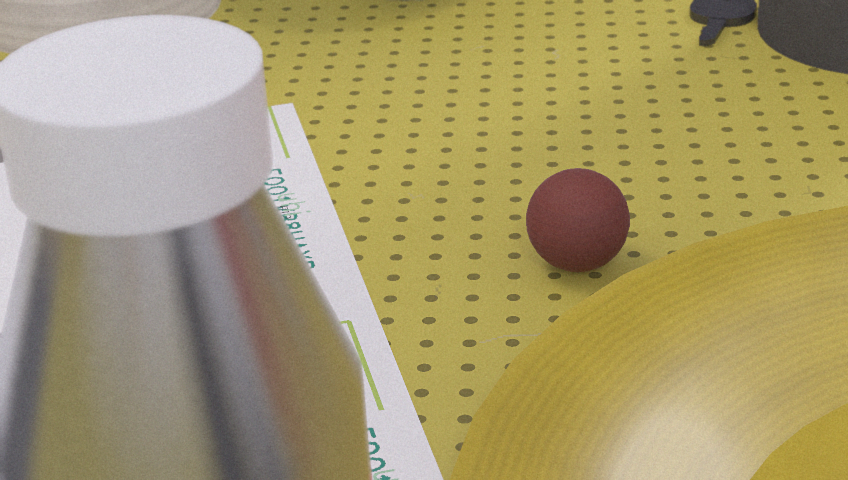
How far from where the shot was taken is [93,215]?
7.07 inches

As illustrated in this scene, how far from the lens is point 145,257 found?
7.23 inches

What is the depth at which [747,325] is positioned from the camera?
14.69 inches

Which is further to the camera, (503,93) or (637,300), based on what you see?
(503,93)

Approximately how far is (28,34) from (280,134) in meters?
0.110

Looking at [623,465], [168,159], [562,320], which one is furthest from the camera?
[562,320]

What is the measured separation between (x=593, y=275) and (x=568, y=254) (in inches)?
0.55

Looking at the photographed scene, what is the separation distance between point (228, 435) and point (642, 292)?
0.657ft

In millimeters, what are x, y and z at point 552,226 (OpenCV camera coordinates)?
(31, -3, 407)

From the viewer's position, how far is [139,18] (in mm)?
200

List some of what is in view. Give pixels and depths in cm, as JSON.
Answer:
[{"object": "key", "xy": [720, 16], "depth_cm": 55.1}]

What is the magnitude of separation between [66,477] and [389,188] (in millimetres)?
279

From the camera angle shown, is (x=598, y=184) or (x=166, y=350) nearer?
(x=166, y=350)

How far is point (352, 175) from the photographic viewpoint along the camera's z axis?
1.550ft

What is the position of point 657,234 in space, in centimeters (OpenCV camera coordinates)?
(6.0, -0.1, 43.5)

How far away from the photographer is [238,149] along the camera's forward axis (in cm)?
18.3

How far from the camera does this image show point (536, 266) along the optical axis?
1.392 ft

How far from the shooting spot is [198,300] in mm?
186
